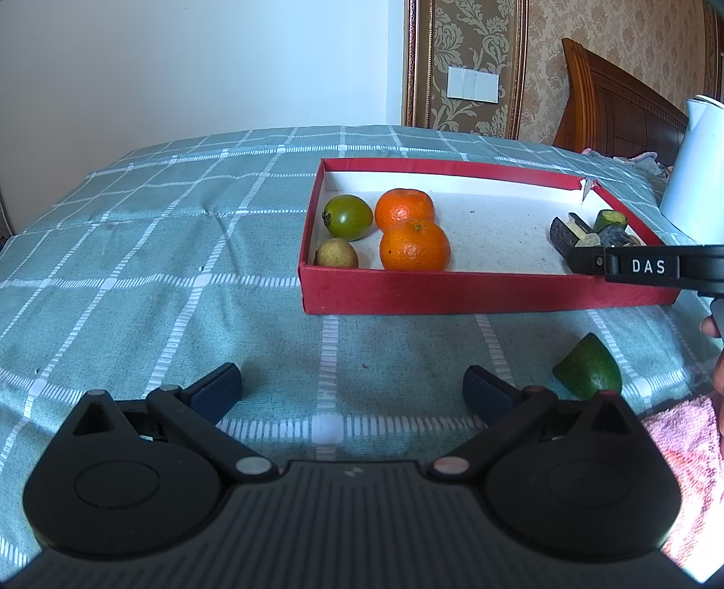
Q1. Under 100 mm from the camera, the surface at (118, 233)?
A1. no

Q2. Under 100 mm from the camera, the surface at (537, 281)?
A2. no

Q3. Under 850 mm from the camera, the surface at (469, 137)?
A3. yes

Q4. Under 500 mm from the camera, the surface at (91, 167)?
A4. no

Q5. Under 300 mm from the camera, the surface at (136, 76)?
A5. no

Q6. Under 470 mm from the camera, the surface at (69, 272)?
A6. yes

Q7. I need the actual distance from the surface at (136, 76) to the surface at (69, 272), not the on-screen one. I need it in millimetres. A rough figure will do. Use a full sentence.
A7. The distance of the surface at (136, 76) from the surface at (69, 272) is about 697 mm.

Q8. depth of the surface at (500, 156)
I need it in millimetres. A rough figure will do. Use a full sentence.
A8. From the look of it, the surface at (500, 156) is 469 mm from the camera.

